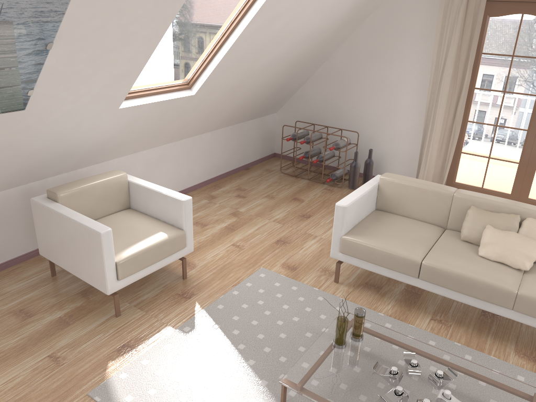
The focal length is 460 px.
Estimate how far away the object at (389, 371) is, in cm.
236.3
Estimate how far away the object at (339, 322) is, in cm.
249.7
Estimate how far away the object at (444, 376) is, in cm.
234.9
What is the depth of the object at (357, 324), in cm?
258.6
